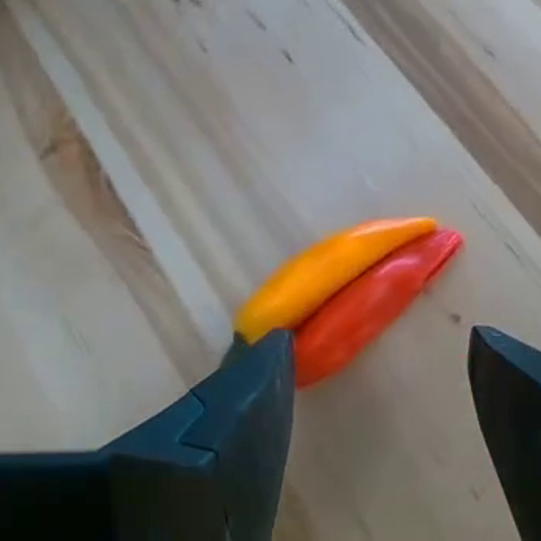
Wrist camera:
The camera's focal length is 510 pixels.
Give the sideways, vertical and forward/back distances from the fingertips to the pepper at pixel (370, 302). Move 0.4 cm to the left, 0.4 cm up and 1.5 cm forward.
